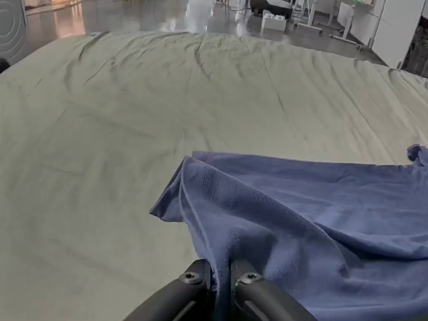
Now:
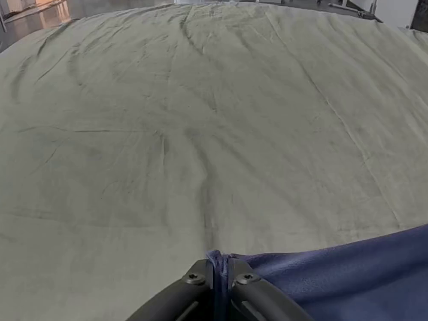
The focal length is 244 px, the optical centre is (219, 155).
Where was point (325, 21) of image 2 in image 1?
[308, 59]
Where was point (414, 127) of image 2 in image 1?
[351, 142]
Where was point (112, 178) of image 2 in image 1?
[153, 149]
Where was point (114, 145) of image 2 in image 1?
[153, 132]
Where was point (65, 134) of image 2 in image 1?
[118, 122]
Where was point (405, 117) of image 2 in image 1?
[347, 135]
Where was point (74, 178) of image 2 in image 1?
[128, 147]
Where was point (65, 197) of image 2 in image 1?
[123, 156]
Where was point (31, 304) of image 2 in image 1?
[99, 211]
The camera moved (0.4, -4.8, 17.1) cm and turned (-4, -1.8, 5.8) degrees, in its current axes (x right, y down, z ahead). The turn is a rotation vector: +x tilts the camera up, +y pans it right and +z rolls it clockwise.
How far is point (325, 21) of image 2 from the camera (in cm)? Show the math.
Match in image 1: (308, 59)
Lens distortion: too large to triangulate
Depth ≈ 59.4 cm
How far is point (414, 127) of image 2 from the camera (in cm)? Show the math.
Match in image 1: (351, 142)
Lens distortion: too large to triangulate
Depth ≈ 27.3 cm
